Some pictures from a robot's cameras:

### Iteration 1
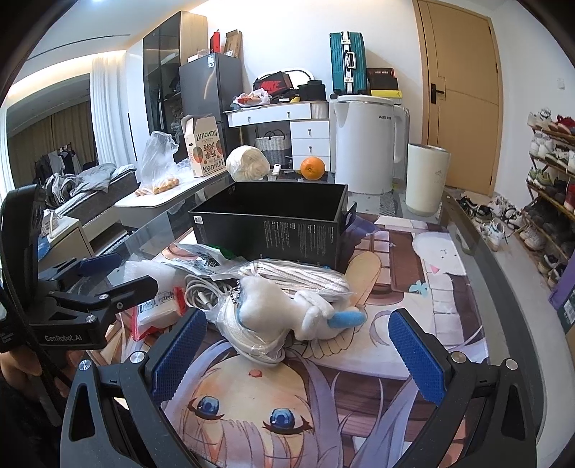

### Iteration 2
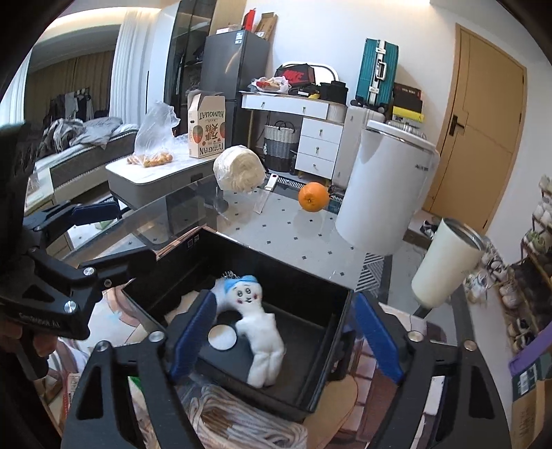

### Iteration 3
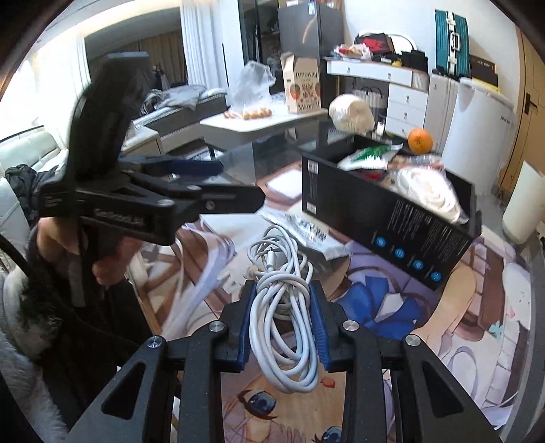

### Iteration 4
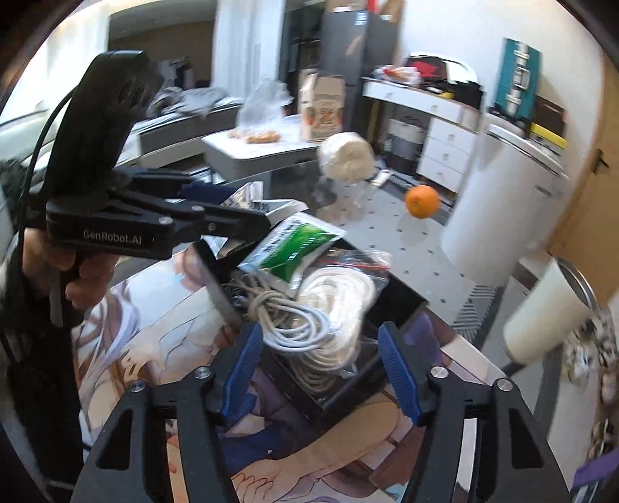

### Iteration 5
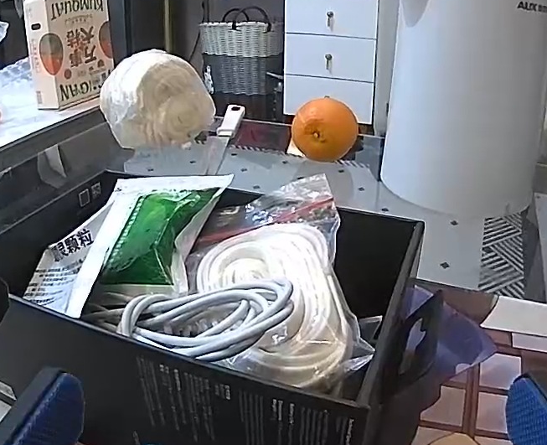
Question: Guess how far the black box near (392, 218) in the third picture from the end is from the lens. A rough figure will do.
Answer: About 160 mm.

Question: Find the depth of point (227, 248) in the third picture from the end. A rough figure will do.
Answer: It's roughly 212 mm from the lens.

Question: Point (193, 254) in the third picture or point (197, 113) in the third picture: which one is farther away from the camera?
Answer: Point (197, 113) in the third picture is the more distant one.

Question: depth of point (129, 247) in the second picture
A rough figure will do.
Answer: Roughly 281 mm from the viewpoint.

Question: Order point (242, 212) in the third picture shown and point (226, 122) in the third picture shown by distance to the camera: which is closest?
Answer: Point (242, 212) in the third picture shown, I think.

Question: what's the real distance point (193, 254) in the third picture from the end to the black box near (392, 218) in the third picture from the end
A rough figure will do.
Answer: roughly 197 mm

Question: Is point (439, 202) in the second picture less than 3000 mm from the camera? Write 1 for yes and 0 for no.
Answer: 1

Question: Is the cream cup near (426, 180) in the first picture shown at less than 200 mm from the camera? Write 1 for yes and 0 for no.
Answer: 0

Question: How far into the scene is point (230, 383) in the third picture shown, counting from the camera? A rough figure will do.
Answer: Maybe 119 mm.

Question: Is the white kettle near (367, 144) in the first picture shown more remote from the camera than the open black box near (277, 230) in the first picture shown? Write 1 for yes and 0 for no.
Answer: 1

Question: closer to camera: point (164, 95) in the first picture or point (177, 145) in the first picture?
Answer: Looks like point (177, 145) in the first picture.

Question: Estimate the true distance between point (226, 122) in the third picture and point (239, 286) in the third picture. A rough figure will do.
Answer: Approximately 1069 mm.

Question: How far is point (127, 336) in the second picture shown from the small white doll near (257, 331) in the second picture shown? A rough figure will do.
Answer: About 151 mm apart.

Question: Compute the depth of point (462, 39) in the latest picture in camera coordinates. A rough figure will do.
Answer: I'd say 350 mm.

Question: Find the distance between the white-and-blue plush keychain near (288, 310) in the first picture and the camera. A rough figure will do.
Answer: Roughly 145 mm.

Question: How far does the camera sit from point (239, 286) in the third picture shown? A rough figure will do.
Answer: About 180 mm.

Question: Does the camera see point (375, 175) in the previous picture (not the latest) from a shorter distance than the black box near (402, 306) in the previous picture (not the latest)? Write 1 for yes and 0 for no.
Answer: 0

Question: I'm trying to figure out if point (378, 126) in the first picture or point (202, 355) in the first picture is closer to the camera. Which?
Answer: The nearer one is point (202, 355) in the first picture.

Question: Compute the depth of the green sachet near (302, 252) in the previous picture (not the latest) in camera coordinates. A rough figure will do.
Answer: The camera is 207 mm from the green sachet near (302, 252) in the previous picture (not the latest).

